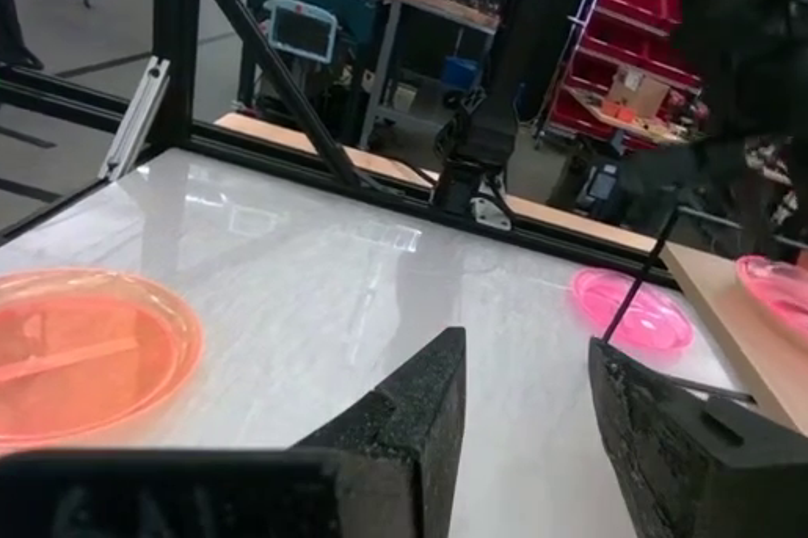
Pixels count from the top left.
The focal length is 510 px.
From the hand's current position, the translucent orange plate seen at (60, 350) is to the left.
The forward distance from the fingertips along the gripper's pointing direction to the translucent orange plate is 7.3 inches.
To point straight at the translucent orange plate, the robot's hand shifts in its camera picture down.
